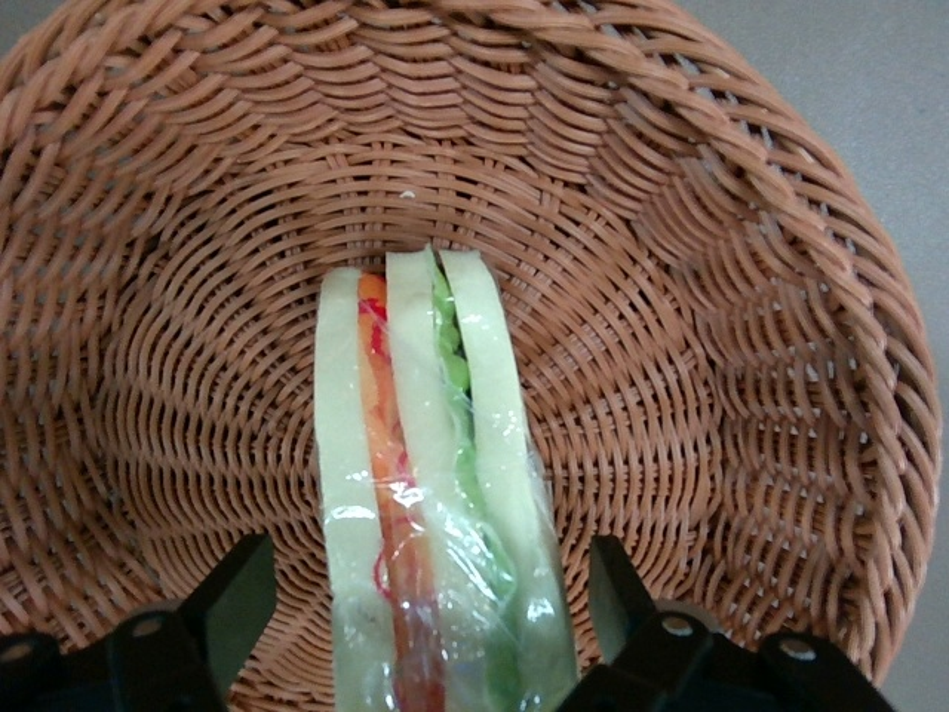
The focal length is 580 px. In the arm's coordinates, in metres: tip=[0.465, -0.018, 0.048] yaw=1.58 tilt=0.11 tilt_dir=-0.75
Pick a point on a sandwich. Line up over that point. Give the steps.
Sandwich: at (430, 490)
Spot straight below the gripper: (435, 548)
Offset right in the image ≈ 0.004 m
Offset up in the image ≈ 0.033 m
Image right, in the arm's axes = (cos(yaw), sin(yaw)) = (cos(1.58), sin(1.58)) = (-0.009, 1.000)
Image up, in the arm's axes = (-sin(yaw), cos(yaw)) = (-1.000, -0.009)
Move = offset right × image right + offset up × image up = 0.004 × (-0.009, 1.000) + 0.033 × (-1.000, -0.009) = (-0.033, 0.004) m
Target = tip + move = (0.465, -0.018) + (-0.033, 0.004) = (0.432, -0.014) m
Length of the move = √((-0.033)² + 0.004²) = 0.033 m
Lined up before moving (within 0.02 m)? 0.033 ≥ 0.02, so no
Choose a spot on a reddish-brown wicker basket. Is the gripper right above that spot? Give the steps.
Reddish-brown wicker basket: at (712, 297)
Spot straight below the gripper: (435, 548)
Offset right in the image ≈ 0.080 m
Offset up in the image ≈ 0.067 m
Image right, in the arm's axes = (cos(yaw), sin(yaw)) = (cos(1.58), sin(1.58)) = (-0.009, 1.000)
Image up, in the arm's axes = (-sin(yaw), cos(yaw)) = (-1.000, -0.009)
Move = offset right × image right + offset up × image up = 0.080 × (-0.009, 1.000) + 0.067 × (-1.000, -0.009) = (-0.068, 0.079) m
Target = tip + move = (0.465, -0.018) + (-0.068, 0.079) = (0.397, 0.061) m
Length of the move = √((-0.068)² + 0.079²) = 0.104 m
Lined up (within 0.02 m)? 0.104 ≥ 0.02, so no
